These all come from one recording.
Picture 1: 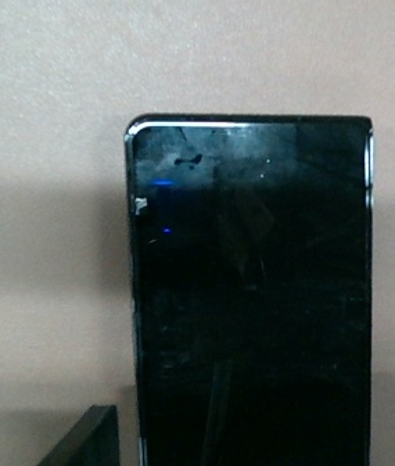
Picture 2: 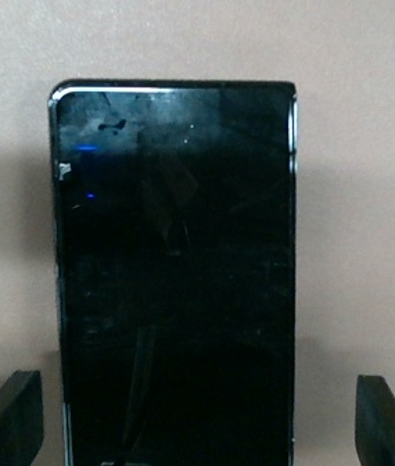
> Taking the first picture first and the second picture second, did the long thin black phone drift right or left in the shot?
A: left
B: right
A
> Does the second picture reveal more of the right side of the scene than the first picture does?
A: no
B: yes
B
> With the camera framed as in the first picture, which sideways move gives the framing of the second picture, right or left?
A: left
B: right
B
